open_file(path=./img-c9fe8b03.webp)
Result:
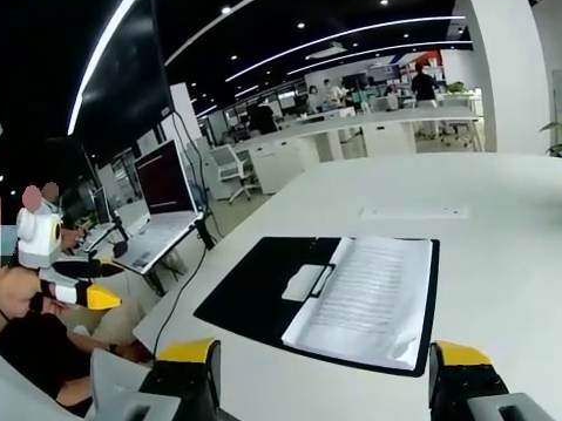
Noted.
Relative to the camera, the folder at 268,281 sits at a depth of 54.2 cm.
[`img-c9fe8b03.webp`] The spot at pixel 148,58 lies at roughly 44.5 cm from the camera.
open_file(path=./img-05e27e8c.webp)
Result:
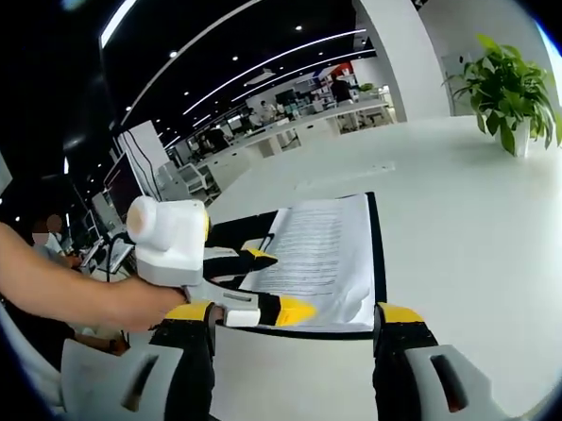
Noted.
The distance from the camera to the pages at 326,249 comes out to 30.8 cm.
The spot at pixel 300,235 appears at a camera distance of 36.4 cm.
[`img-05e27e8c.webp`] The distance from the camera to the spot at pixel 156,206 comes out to 14.0 cm.
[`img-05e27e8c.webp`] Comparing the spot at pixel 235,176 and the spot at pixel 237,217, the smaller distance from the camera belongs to the spot at pixel 237,217.
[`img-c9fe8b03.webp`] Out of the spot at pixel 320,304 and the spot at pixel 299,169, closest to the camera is the spot at pixel 320,304.
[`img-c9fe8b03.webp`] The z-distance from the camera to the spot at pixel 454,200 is 56.6 cm.
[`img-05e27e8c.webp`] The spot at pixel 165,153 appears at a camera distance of 406.3 cm.
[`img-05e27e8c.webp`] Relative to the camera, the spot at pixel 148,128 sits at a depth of 378.9 cm.
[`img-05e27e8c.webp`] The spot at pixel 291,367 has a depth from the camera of 17.2 cm.
